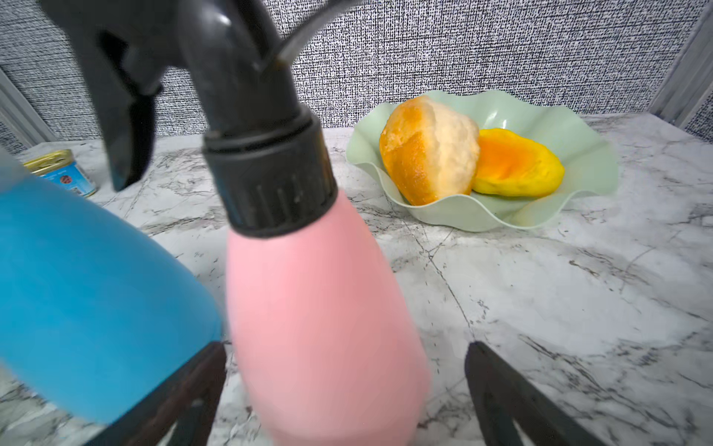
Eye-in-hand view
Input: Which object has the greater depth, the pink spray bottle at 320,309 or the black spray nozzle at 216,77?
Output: My answer is the pink spray bottle.
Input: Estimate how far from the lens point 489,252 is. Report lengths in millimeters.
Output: The depth is 214 mm.
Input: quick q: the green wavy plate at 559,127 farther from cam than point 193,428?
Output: Yep.
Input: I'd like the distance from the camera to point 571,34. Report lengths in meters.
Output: 0.354 m, roughly.
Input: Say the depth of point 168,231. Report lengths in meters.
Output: Looks like 0.278 m.
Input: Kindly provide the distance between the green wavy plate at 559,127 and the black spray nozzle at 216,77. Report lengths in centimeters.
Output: Best guess: 31.4 cm.
